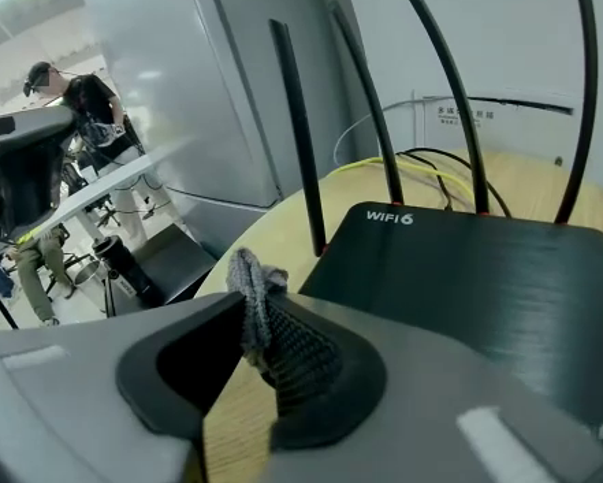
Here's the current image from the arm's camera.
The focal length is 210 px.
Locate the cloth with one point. x=256, y=311
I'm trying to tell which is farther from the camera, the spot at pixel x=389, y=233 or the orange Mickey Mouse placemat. I can't find the orange Mickey Mouse placemat in this picture.
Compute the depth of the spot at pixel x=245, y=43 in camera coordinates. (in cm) about 20.0 cm
